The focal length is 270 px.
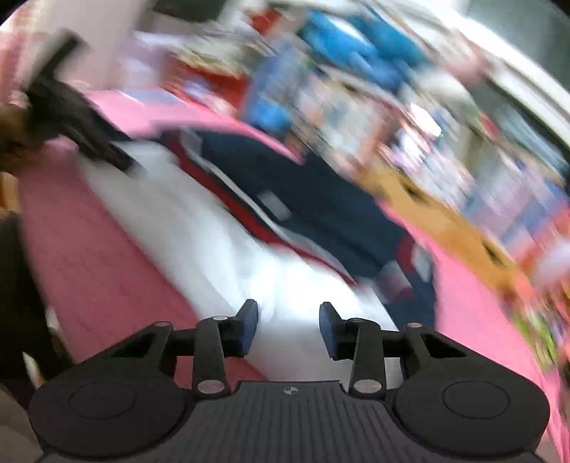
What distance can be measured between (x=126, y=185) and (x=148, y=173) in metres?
0.036

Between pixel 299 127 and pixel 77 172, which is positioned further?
pixel 299 127

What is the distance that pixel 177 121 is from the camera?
19.39 inches

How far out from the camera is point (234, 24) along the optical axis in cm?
58.9

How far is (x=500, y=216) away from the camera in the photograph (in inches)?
18.46

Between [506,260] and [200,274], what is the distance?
61.8 cm

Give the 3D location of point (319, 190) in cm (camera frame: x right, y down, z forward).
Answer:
(4.2, -8.4, 38.7)

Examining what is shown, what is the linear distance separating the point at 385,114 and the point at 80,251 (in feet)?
2.006

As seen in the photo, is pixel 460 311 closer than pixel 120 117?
Yes

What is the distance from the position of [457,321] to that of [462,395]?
1.070 feet

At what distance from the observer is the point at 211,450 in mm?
37

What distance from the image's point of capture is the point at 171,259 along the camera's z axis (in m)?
0.185

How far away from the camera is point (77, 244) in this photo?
15.4 centimetres

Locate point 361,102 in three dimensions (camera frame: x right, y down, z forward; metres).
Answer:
(0.171, -0.349, 0.562)

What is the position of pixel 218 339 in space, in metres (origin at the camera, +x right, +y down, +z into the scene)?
(-0.023, 0.029, 0.078)

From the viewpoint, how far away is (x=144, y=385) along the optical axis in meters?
0.052

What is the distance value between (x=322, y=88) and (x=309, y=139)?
0.138 metres

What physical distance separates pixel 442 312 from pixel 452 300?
0.200 feet

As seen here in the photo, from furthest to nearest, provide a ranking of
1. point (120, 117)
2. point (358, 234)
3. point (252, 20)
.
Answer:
1. point (252, 20)
2. point (120, 117)
3. point (358, 234)

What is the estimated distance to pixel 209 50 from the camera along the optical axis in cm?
58.1

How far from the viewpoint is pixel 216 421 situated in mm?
45

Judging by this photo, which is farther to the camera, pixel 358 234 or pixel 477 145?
pixel 477 145

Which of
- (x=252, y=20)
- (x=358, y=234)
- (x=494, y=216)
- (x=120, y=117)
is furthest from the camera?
(x=252, y=20)
